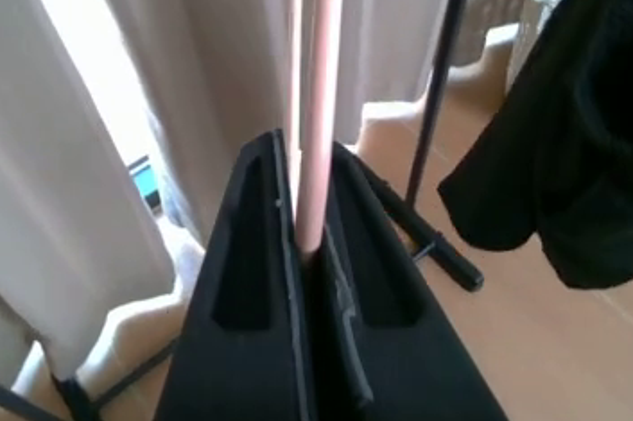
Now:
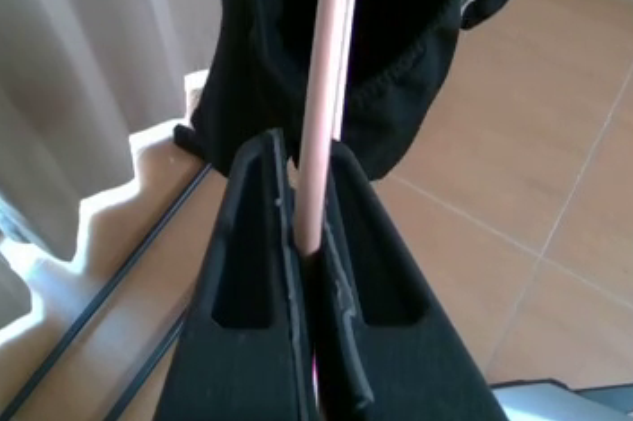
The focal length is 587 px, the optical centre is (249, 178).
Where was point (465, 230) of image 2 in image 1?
[630, 339]
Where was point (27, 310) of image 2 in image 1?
[169, 290]
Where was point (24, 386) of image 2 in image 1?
[149, 357]
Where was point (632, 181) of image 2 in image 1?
out of view
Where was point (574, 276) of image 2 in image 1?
out of view
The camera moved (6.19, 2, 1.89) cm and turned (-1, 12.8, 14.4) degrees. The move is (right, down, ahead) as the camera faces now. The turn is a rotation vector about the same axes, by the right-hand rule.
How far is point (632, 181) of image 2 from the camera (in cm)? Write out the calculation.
Same point in image 1: out of view, so can't triangulate
Estimated depth ≈ 125.4 cm
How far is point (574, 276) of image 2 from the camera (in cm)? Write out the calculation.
Same point in image 1: out of view, so can't triangulate
Estimated depth ≈ 116.5 cm
